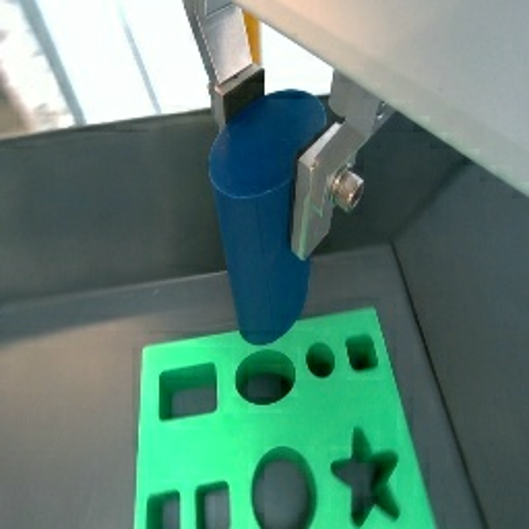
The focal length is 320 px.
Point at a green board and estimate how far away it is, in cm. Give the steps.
Pixel: (323, 399)
Endpoints: (139, 418), (403, 418)
Span in pixels = 403 - 139 = 264 px
True span ~ 23.0 cm
Distance = focal length * true span / span in pixels = 320 * 23.0 / 264 = 27.9 cm
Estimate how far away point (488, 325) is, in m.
0.31
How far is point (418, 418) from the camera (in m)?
0.33
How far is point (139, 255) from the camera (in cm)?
37.4
